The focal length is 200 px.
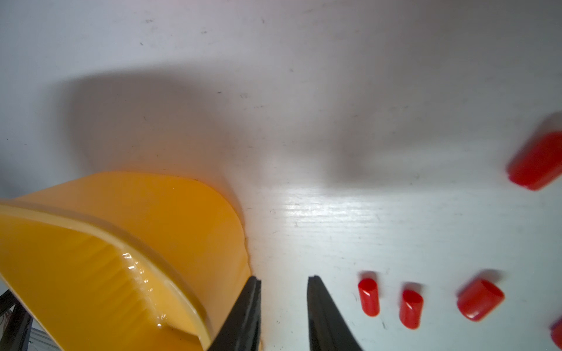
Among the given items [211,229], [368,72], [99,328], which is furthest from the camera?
[99,328]

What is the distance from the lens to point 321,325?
0.067 meters

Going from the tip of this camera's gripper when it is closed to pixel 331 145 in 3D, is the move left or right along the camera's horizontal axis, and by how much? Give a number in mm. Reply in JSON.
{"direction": "right", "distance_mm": 27}

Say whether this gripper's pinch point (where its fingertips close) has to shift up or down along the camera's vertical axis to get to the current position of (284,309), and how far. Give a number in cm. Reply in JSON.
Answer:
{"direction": "down", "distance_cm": 6.0}

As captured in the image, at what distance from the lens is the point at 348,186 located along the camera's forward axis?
112mm

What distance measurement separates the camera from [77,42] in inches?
4.83

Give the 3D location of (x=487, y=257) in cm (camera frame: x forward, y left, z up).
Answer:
(10.6, -11.2, -4.2)

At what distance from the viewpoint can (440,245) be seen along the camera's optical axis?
0.110 m

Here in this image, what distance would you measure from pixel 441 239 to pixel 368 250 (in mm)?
39

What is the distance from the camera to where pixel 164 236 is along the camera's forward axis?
0.094 metres

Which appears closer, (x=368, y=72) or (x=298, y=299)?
(x=368, y=72)

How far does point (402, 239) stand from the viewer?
11.5 cm

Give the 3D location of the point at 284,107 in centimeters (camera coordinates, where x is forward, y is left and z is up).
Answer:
(10.4, -0.2, 3.3)

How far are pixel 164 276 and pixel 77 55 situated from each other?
144 millimetres

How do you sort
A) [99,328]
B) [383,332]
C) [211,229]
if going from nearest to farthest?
1. [211,229]
2. [383,332]
3. [99,328]

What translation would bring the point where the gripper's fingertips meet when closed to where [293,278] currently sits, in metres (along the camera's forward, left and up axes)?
(0.058, -0.009, -0.025)

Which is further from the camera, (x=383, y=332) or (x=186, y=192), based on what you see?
(x=383, y=332)

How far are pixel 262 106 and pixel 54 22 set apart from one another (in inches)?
5.57

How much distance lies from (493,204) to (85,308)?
29.7cm

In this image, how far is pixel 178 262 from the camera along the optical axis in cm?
8.9

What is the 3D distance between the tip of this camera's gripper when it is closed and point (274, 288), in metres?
0.079

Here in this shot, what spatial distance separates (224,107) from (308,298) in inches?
4.03

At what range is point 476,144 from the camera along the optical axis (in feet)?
0.287

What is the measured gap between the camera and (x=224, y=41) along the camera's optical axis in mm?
99

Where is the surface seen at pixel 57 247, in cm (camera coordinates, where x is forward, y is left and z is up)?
(14.9, 16.9, -5.2)

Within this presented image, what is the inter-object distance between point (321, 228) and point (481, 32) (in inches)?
4.33

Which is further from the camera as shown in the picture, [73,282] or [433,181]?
[73,282]
